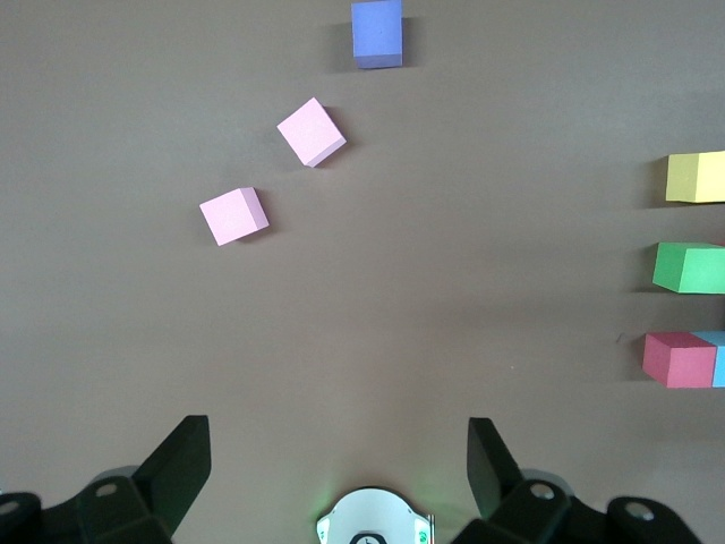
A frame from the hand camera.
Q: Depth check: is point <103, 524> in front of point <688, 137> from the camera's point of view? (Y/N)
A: Y.
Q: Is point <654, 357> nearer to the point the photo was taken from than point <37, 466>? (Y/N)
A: Y.
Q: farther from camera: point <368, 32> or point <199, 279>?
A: Point <199, 279>.
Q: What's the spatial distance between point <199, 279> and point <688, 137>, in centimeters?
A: Approx. 72.0 centimeters.
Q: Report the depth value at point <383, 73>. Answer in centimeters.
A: Approx. 59.2 centimeters.
